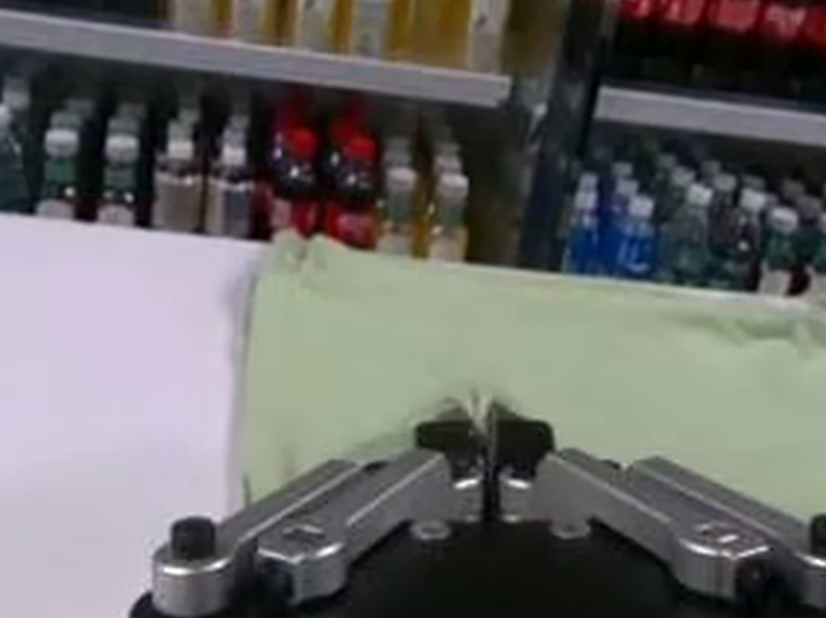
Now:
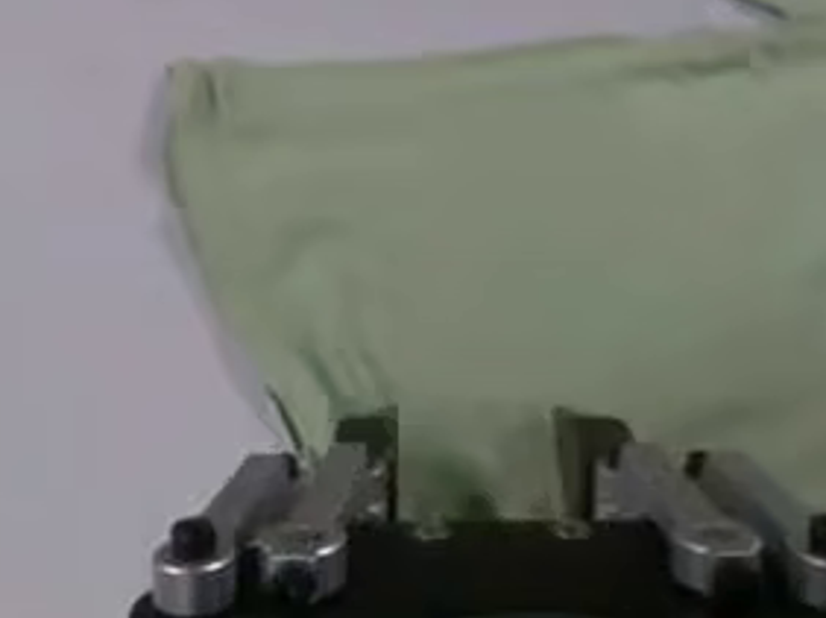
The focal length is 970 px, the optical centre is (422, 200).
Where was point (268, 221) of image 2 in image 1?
out of view
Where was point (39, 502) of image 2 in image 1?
out of view
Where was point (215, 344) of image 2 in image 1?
out of view
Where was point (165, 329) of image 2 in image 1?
out of view
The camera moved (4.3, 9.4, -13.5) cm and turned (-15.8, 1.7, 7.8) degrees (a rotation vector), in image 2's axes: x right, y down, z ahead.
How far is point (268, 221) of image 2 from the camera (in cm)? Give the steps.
Same point in image 1: out of view, so can't triangulate
Depth ~ 37.7 cm
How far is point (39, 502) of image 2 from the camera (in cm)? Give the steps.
Same point in image 1: out of view, so can't triangulate
Depth ~ 27.7 cm
